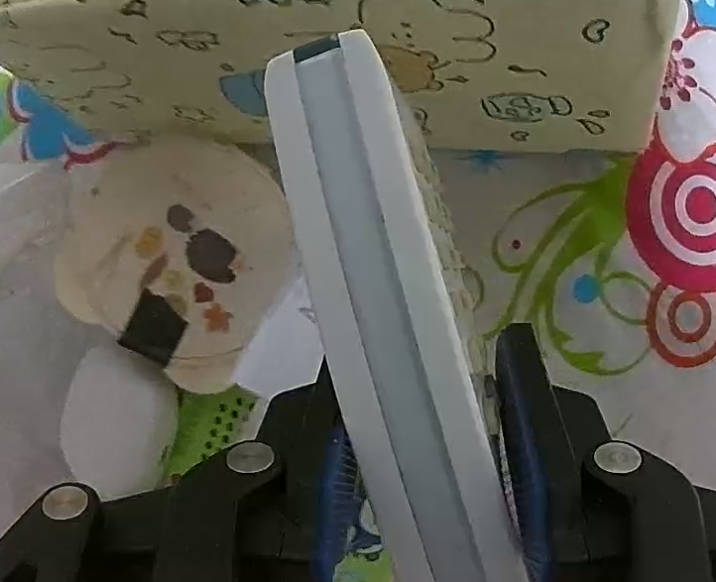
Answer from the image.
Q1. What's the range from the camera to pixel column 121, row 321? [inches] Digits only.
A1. 7.3

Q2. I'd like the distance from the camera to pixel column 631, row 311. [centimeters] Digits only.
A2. 17.9

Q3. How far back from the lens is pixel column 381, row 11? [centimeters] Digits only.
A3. 11.3

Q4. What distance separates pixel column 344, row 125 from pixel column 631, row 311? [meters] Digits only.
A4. 0.131

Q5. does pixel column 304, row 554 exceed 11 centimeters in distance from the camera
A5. no

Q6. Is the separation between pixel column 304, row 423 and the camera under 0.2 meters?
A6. yes

